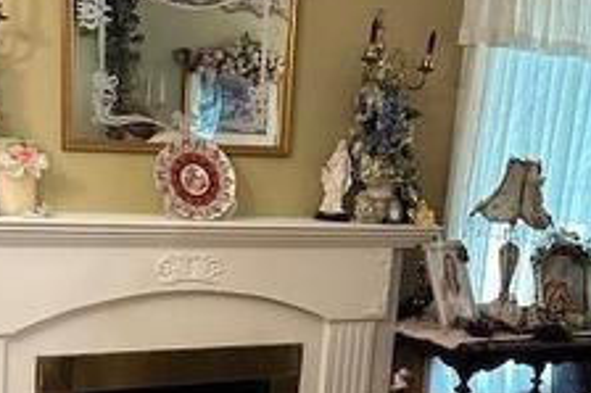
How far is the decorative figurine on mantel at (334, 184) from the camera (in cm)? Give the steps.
Edges: (341, 138), (334, 220)
True size ≈ 32.2 cm
Size in pixels = √((341 − 334)² + (220 − 138)²) = 82 px
Focal length ≈ 910 px
Depth = focal length × true size ÷ size in pixels = 910 × 32.2 ÷ 82 = 357.3 cm
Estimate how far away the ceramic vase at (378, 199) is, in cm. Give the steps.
Edges: (375, 179), (375, 224)
True size ≈ 17.8 cm
Size in pixels = 224 − 179 = 45 px
Depth = focal length × true size ÷ size in pixels = 910 × 17.8 ÷ 45 = 360.0 cm
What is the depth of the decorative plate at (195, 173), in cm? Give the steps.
Edges: (192, 136), (192, 220)
True size ≈ 30.4 cm
Size in pixels = 220 − 136 = 84 px
Depth = focal length × true size ÷ size in pixels = 910 × 30.4 ÷ 84 = 329.3 cm
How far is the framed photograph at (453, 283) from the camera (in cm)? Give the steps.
Edges: (440, 239), (456, 325)
True size ≈ 36.2 cm
Size in pixels = √((456 − 440)² + (325 − 239)²) = 87 px
Depth = focal length × true size ÷ size in pixels = 910 × 36.2 ÷ 87 = 378.6 cm
